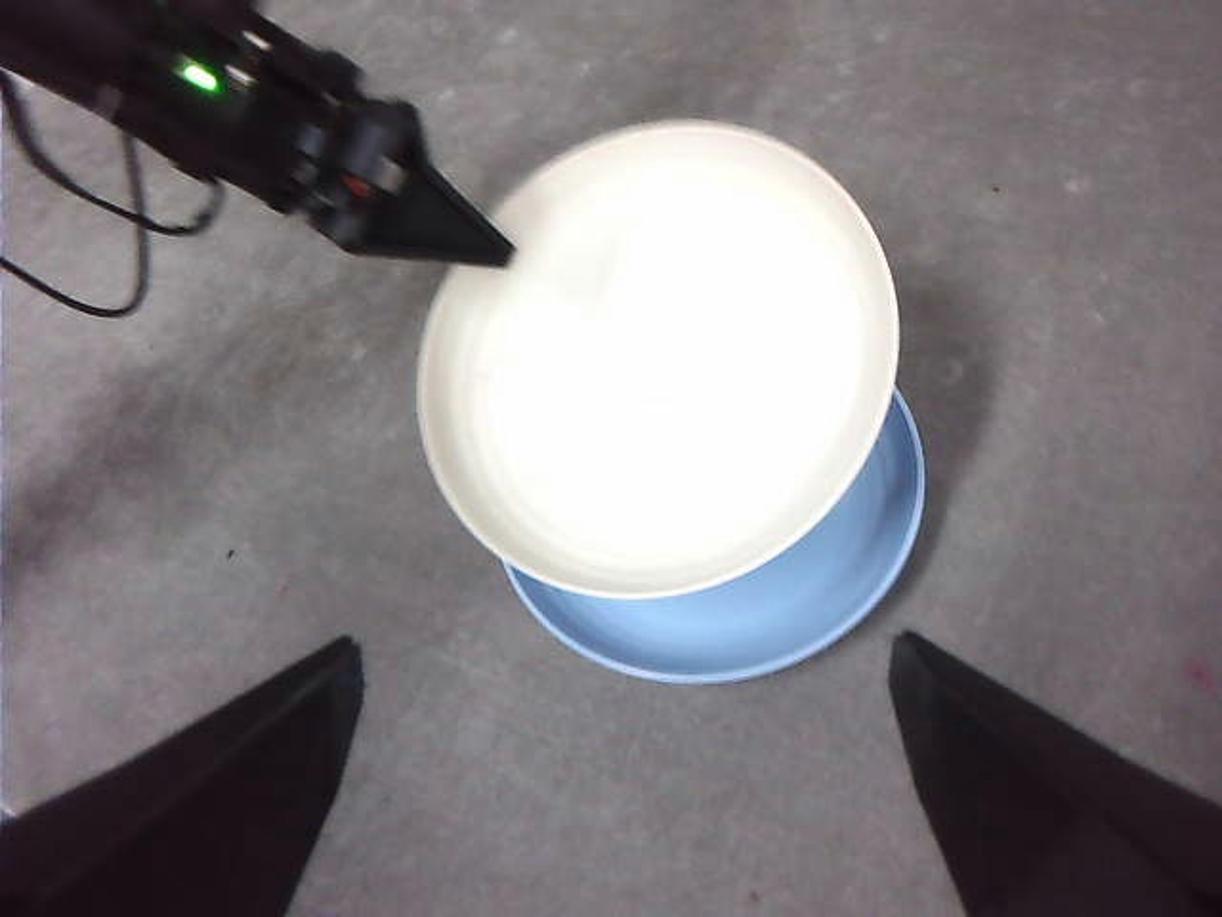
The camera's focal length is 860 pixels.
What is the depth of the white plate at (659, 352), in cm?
33.9
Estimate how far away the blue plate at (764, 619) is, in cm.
37.0
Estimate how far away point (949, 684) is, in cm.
10.4
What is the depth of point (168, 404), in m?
0.525
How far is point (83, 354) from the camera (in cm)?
56.5
